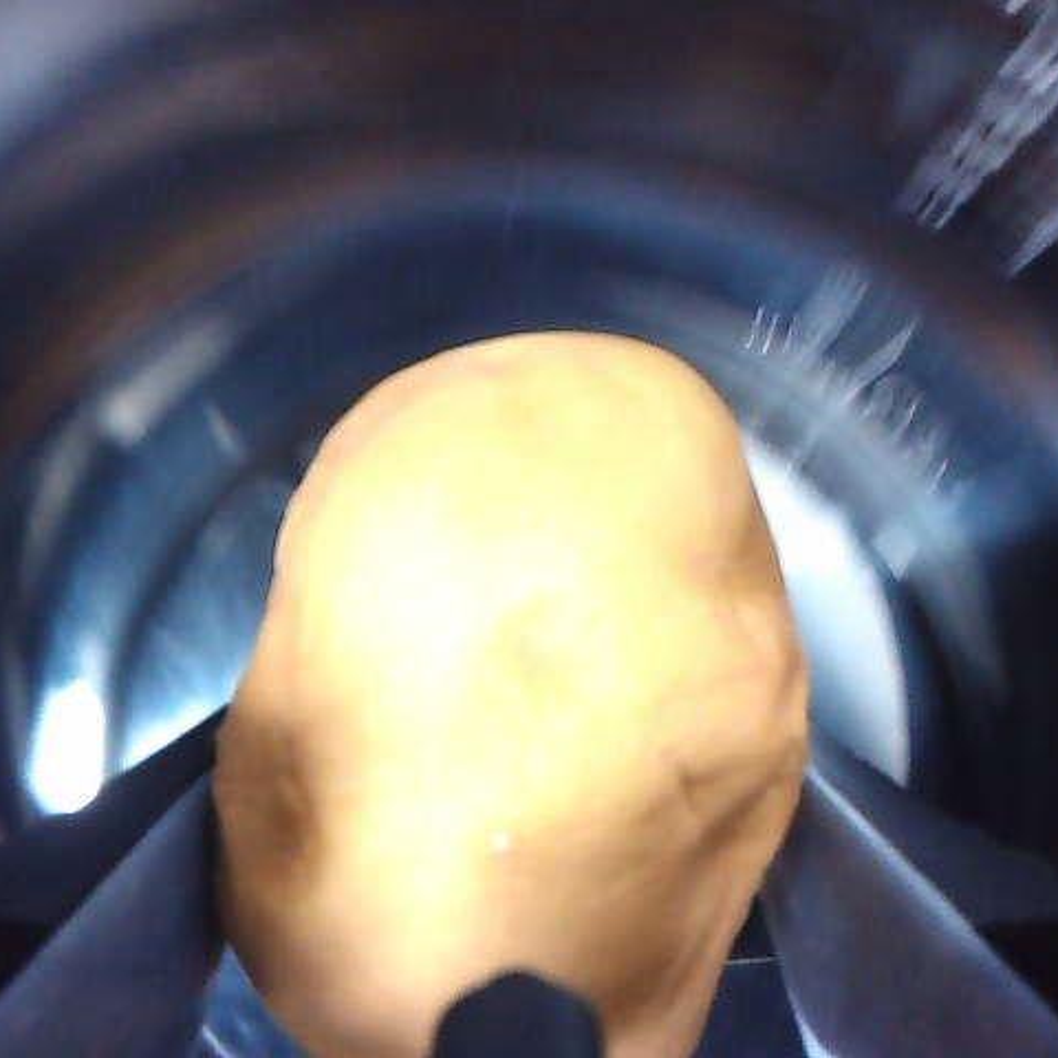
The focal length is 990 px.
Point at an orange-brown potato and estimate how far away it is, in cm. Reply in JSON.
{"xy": [516, 662], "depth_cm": 8.9}
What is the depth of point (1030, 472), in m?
0.146
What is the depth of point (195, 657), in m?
0.178
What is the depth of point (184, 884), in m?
0.107
